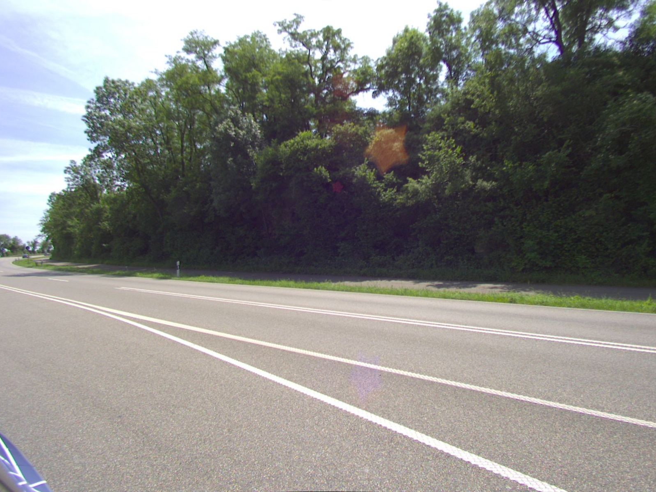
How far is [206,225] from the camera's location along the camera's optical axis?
36527 millimetres

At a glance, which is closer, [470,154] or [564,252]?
[564,252]

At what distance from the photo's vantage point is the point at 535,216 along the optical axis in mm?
18060

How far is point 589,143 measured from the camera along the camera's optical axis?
17.5 metres

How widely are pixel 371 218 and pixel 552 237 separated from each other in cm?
965

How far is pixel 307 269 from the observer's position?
2617 cm

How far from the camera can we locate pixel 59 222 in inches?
3030

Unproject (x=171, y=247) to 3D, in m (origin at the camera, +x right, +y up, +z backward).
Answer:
(-15.78, -0.09, -41.29)

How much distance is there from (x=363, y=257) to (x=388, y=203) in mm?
3593

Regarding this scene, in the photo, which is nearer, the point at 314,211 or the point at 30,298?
the point at 30,298

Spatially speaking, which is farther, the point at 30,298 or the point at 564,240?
the point at 564,240

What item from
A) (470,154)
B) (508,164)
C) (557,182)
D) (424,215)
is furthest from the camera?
(424,215)

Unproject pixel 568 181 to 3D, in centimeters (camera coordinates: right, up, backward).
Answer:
(1049, 275, -1779)

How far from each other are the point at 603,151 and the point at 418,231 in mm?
8831

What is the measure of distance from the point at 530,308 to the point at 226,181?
28.0 m

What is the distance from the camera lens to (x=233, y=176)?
29.2 m

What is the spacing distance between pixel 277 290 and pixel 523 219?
11333 mm

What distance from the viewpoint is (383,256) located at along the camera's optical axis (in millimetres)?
23905

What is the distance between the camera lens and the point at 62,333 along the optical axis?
7.74 metres

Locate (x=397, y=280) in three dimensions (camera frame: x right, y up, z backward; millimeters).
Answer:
(3499, -1686, -20660)

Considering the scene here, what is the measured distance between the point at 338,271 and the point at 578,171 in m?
13.3

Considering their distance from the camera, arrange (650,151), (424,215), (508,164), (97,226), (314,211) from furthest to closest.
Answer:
1. (97,226)
2. (314,211)
3. (424,215)
4. (508,164)
5. (650,151)

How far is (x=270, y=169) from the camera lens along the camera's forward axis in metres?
26.4
